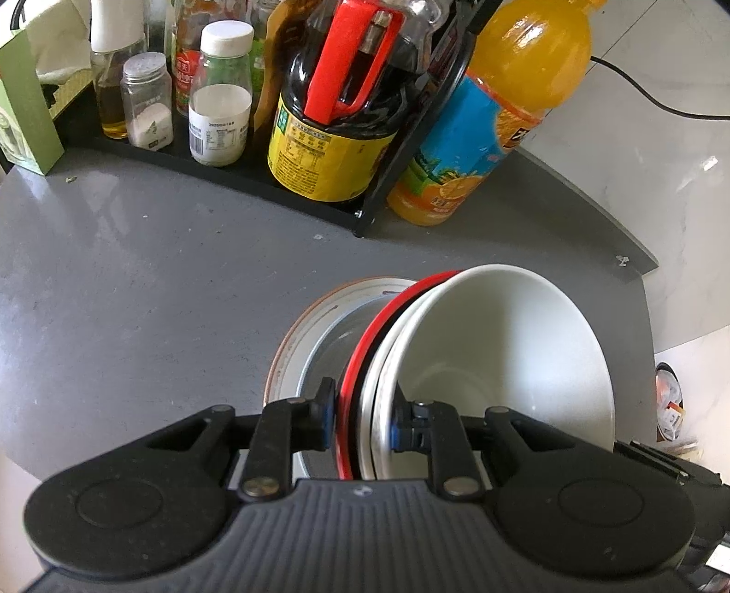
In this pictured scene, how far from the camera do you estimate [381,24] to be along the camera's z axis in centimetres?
15.5

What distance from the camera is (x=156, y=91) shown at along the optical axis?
8.08 inches

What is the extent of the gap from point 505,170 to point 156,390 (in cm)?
47.5

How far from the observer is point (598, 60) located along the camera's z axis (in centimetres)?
22.2

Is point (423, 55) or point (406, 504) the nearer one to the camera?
point (406, 504)

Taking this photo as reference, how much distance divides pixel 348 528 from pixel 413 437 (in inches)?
2.07

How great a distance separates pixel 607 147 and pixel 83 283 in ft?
1.977

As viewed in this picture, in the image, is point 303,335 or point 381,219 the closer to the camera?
point 303,335

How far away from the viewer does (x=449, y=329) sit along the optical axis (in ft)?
0.610

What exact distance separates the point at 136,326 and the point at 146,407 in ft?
0.196

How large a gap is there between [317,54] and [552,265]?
1.214 ft

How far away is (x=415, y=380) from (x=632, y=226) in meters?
0.533

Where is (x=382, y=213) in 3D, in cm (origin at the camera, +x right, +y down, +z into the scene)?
(1.7, -8.1, 32.8)

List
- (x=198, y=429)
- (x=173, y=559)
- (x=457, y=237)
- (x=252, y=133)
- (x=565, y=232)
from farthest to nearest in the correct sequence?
(x=565, y=232) → (x=457, y=237) → (x=252, y=133) → (x=198, y=429) → (x=173, y=559)

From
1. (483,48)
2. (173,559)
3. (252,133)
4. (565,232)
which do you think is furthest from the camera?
(565,232)

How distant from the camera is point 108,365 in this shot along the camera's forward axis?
0.195 m

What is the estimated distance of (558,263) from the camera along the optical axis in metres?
0.405

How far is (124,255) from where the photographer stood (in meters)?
0.226

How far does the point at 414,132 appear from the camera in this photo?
0.650 feet

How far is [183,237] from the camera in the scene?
250mm

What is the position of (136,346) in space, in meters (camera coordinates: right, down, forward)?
(-0.167, 0.036, 0.208)

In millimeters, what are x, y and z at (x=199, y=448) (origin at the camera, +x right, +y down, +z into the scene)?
(-39, 35, 68)

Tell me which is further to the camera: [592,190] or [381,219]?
[592,190]
